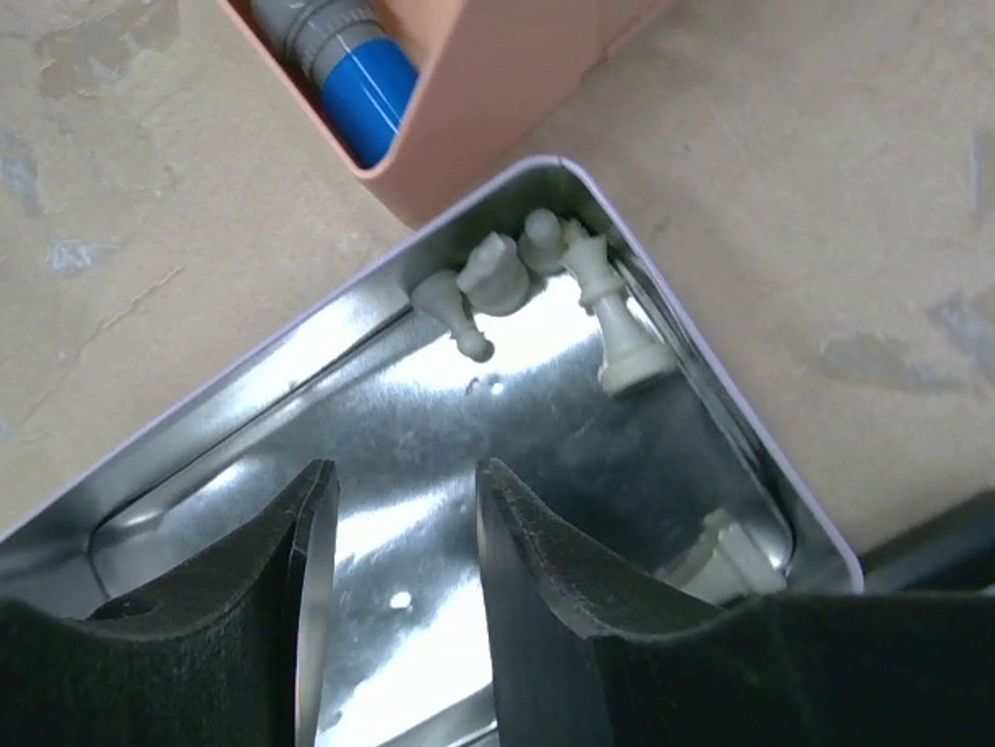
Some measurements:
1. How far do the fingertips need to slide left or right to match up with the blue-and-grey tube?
2.1 centimetres left.
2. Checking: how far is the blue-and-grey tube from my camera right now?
Approximately 18.6 centimetres.
